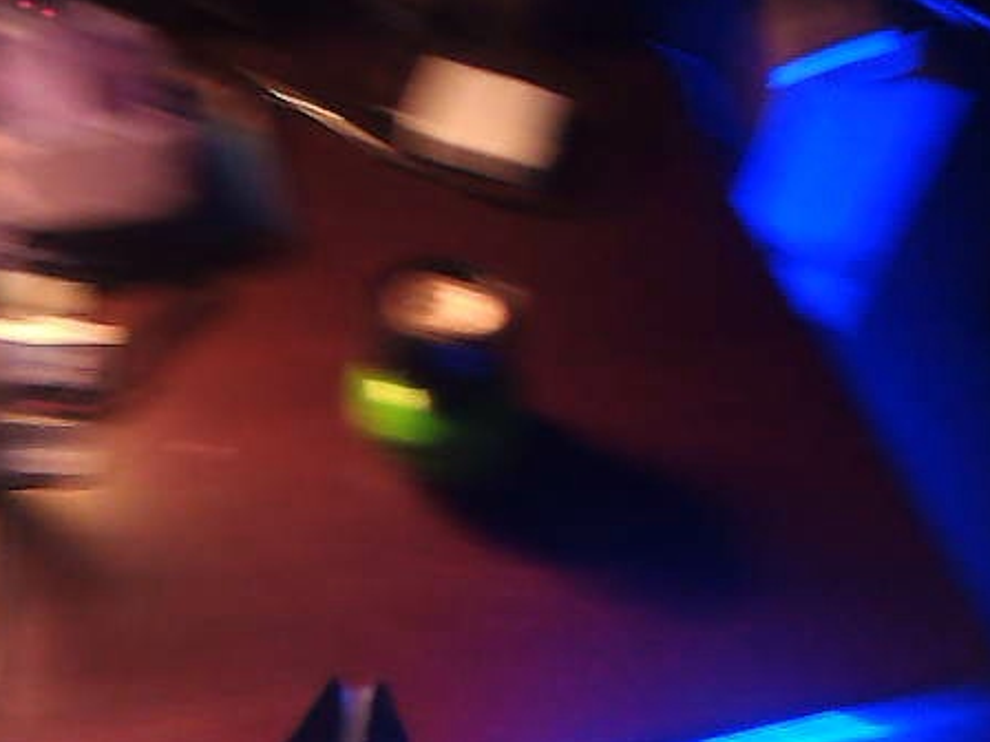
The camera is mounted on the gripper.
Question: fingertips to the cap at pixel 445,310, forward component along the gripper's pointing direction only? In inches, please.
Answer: 13.5

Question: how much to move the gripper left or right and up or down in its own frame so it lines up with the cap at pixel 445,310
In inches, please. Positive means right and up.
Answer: [0.1, -6.0]

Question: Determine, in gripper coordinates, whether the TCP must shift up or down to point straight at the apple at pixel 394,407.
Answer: down

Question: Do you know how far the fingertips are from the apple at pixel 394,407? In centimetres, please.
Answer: 39.4

